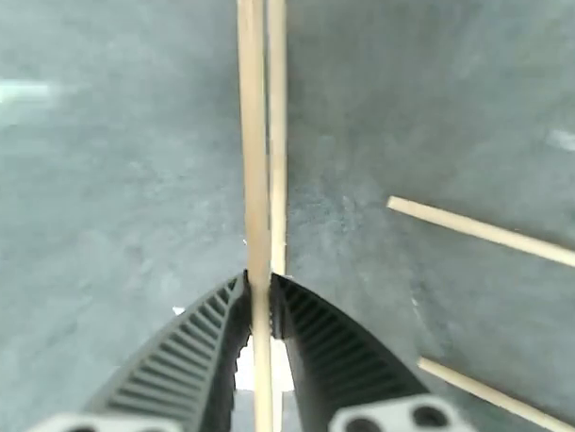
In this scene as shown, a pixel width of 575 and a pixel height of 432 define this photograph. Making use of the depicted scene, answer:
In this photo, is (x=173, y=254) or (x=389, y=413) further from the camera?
(x=173, y=254)

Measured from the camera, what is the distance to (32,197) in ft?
0.55

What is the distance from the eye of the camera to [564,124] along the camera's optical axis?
0.15 m

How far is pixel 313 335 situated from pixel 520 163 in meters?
0.11

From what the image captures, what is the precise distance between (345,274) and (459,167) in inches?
2.37

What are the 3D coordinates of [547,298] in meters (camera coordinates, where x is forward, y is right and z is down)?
(0.174, 0.106, 0.034)

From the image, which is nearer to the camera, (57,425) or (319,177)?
(57,425)

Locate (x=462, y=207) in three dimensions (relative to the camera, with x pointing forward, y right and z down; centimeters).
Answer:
(16.3, 6.7, -0.3)

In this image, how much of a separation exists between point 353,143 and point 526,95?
0.202ft

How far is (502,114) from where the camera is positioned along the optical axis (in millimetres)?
152

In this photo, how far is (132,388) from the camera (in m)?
0.08

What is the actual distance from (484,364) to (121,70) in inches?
7.38

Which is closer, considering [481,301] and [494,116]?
[494,116]

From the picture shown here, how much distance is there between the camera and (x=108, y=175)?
16.4cm

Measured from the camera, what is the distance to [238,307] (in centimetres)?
11.1

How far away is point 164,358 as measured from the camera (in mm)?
91

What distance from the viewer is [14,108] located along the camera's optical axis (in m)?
0.16
